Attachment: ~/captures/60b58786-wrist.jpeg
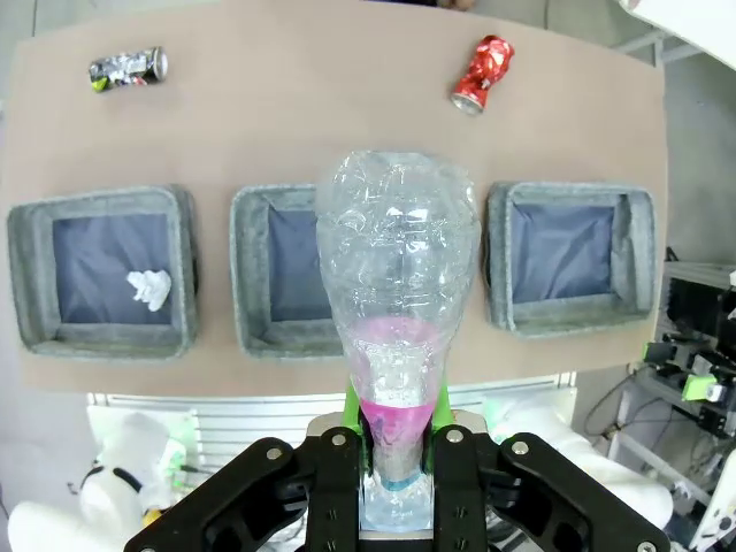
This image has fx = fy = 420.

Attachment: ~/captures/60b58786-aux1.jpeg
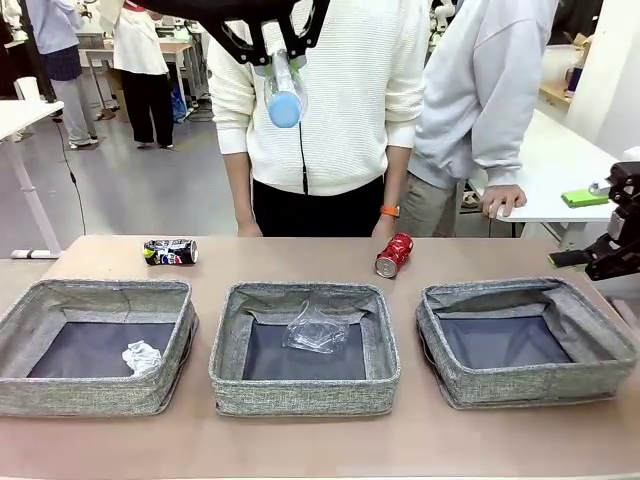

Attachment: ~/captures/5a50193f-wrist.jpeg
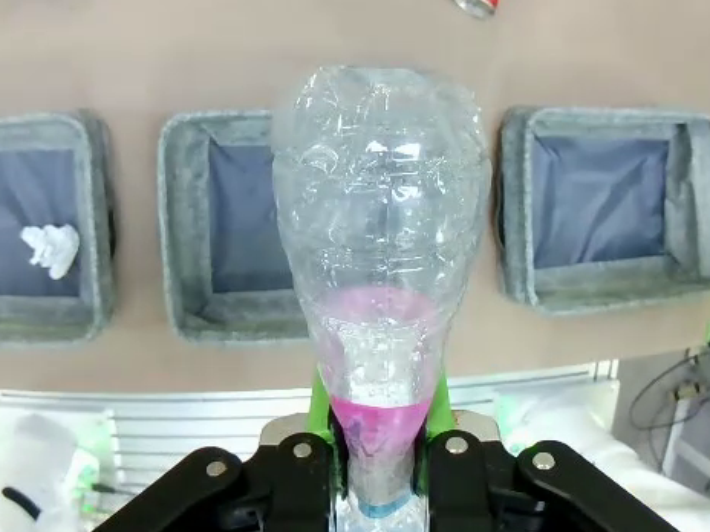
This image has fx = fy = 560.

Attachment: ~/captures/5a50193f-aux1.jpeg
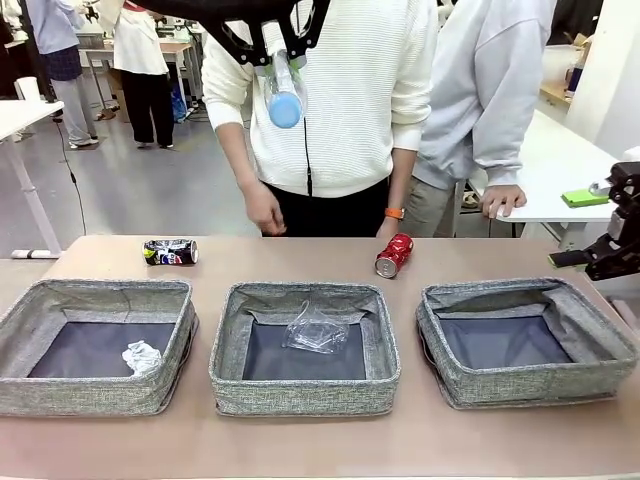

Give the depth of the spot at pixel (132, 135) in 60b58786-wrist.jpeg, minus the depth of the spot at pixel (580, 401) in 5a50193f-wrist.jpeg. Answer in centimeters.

-34.8 cm

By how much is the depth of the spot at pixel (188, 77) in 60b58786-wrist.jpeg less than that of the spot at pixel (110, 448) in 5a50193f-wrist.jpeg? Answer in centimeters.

24.3 cm

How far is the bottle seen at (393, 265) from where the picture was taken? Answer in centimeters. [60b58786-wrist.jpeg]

9.9 cm

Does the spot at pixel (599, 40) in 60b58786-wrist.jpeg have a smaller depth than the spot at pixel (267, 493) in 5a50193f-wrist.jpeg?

no

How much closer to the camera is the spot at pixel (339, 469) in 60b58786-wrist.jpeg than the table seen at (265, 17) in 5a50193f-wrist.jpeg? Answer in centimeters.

43.4 cm

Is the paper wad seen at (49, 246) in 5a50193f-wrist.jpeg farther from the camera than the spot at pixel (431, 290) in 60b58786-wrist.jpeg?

yes

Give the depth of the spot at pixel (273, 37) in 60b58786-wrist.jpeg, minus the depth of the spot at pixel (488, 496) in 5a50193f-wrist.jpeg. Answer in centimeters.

41.4 cm

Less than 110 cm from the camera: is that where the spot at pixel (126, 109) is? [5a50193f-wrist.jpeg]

yes

